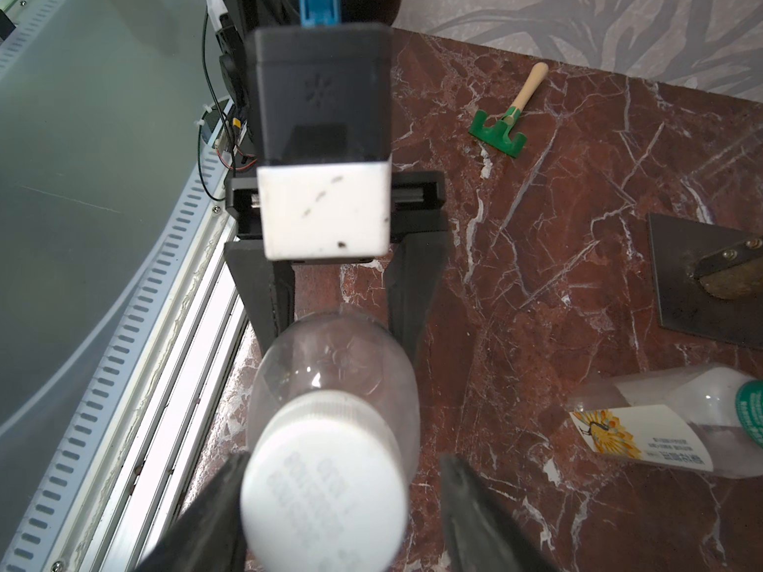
In this image, how far are the gripper's fingertips from the white cap at (322, 482)?
Answer: Around 2.3 cm, I'd say.
